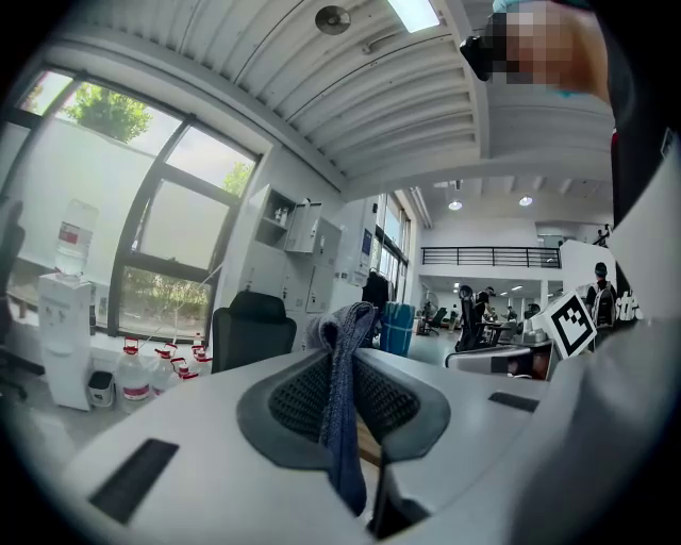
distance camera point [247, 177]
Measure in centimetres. 165 centimetres
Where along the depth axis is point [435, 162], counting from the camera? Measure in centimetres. 158 centimetres
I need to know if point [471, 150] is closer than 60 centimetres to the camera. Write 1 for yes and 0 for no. 0
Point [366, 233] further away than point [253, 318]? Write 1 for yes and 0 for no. 1
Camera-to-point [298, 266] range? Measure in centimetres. 137 centimetres
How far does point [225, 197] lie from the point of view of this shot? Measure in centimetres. 145 centimetres
